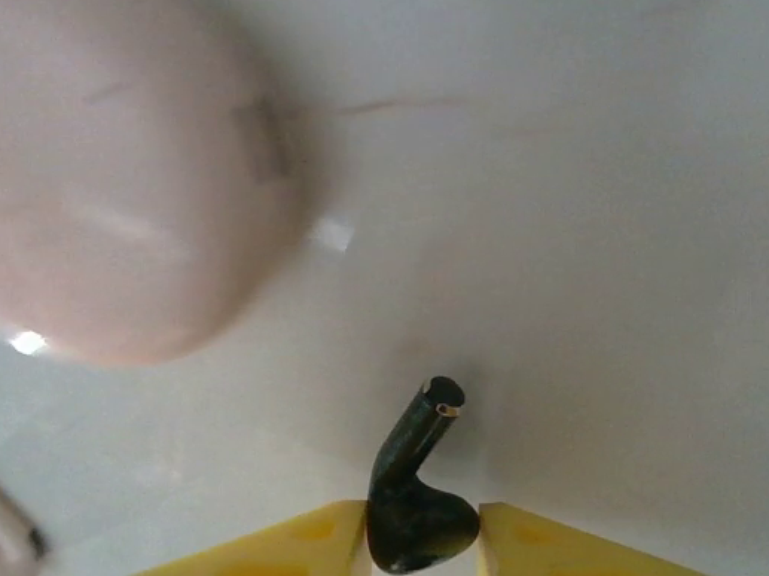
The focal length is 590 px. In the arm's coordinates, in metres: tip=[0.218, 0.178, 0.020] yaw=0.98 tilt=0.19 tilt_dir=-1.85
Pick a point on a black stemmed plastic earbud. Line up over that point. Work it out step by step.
Black stemmed plastic earbud: at (421, 524)
Where the gripper would land: (424, 528)
Error right in the image: about 0.001 m
Error up in the image: about 0.008 m
Image right, in the arm's axes = (cos(yaw), sin(yaw)) = (cos(0.98), sin(0.98)) = (0.557, 0.830)
Image up, in the arm's axes = (-sin(yaw), cos(yaw)) = (-0.830, 0.557)
Move = error right * image right + error up * image up = 0.001 * (0.557, 0.830) + 0.008 * (-0.830, 0.557) = (-0.006, 0.005) m
Goal = tip + move = (0.218, 0.178) + (-0.006, 0.005) = (0.212, 0.183) m
Distance to move = sqrt((-0.006)^2 + 0.005^2) = 0.008 m
Lined up already (within 0.02 m)? 0.008 < 0.02, so yes
